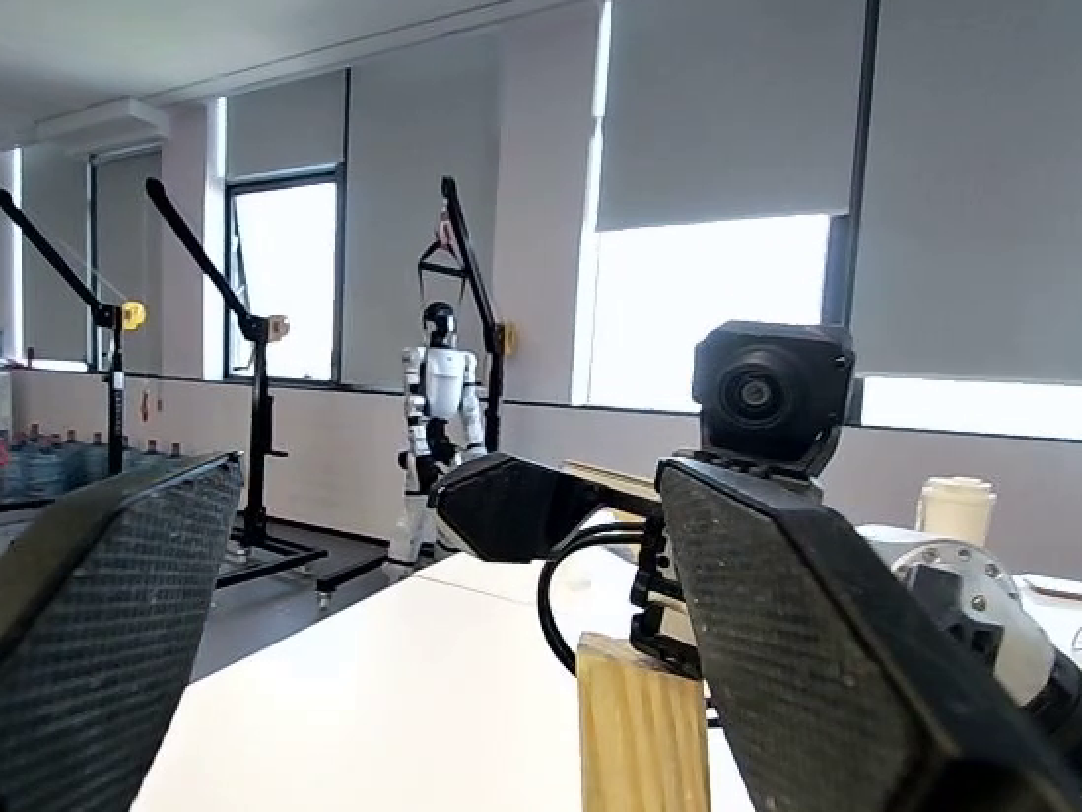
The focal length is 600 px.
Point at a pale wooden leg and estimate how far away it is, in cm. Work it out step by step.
Location: (643, 714)
Edges: (582, 745), (706, 740)
Size in pixels = √((706 - 582)² + (745 - 740)²) = 124 px
Physical size ≈ 3.5 cm
Distance from the camera = focal length × physical size / size in pixels = 600 × 3.5 / 124 = 16.9 cm
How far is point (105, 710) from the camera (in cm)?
6.2
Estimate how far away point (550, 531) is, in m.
0.185
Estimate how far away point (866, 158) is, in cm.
197.9
